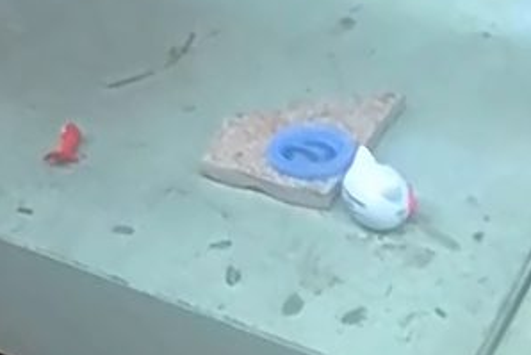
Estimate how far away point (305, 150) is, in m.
0.366
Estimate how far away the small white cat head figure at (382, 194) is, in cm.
34.0
